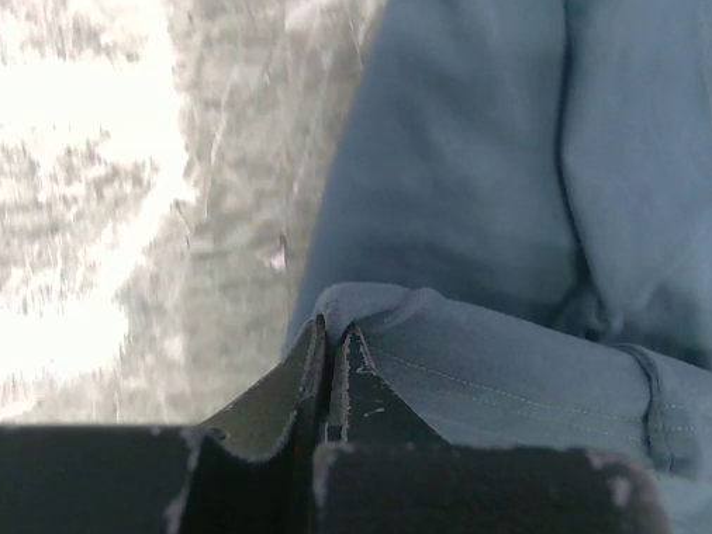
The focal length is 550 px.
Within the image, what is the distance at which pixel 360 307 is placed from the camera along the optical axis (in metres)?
0.14

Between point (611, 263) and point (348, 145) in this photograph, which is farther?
point (611, 263)

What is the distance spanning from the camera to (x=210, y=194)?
180mm

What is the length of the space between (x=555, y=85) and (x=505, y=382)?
10.5cm

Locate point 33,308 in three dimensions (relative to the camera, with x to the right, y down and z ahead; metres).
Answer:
(-0.104, 0.013, 0.176)

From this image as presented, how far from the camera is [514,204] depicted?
0.20 metres

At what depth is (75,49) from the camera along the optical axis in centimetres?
16.0

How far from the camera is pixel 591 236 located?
20.2 cm

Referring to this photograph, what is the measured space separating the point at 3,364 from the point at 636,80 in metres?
0.23

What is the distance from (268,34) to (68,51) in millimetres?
58

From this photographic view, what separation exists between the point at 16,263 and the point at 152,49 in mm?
79

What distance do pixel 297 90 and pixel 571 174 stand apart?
0.331 feet

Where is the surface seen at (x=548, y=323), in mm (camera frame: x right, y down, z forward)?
(75, 22, 214)

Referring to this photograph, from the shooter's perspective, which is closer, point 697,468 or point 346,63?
point 346,63

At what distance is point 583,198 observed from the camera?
0.20 meters

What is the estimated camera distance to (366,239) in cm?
19.0

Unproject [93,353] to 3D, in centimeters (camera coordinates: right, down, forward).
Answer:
(-8.8, 2.9, 18.3)

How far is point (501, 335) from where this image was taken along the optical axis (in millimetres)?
164

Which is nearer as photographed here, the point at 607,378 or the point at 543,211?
the point at 607,378

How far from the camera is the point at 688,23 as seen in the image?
19.3cm
